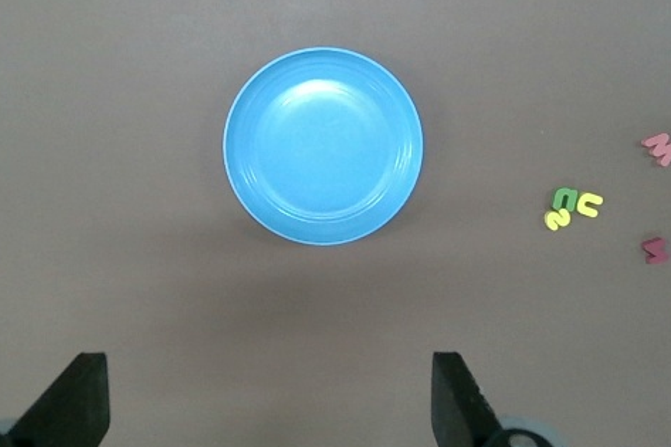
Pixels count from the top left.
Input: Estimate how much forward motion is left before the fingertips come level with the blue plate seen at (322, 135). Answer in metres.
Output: About 0.41 metres along the axis.
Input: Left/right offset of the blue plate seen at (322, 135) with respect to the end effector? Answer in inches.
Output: Estimate: 1 inch right.
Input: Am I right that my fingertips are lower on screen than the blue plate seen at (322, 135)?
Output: Yes.
